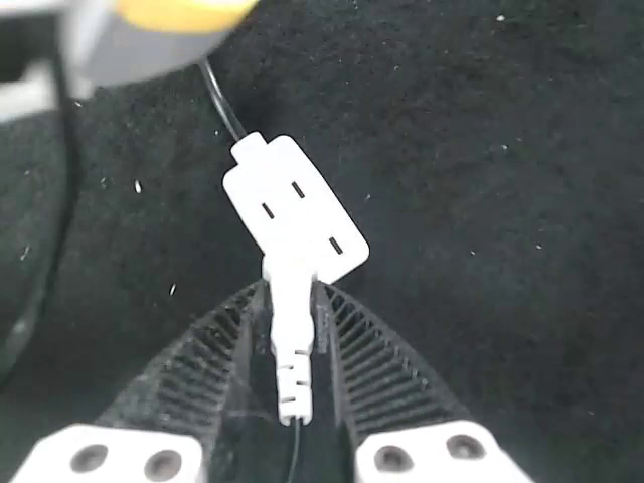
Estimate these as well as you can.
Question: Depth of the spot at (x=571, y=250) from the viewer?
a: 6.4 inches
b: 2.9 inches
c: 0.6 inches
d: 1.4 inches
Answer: a: 6.4 inches

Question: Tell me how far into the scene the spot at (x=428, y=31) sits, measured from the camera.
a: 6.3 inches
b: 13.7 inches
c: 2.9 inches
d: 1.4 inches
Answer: a: 6.3 inches

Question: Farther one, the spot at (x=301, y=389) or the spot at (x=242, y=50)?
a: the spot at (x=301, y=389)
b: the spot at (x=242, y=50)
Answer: b: the spot at (x=242, y=50)

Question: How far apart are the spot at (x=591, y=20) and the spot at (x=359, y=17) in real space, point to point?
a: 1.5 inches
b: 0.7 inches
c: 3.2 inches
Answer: c: 3.2 inches

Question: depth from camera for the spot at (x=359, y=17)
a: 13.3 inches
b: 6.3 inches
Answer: b: 6.3 inches

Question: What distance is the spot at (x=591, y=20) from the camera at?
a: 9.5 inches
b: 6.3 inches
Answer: b: 6.3 inches

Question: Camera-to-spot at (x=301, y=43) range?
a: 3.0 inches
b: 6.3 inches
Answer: b: 6.3 inches

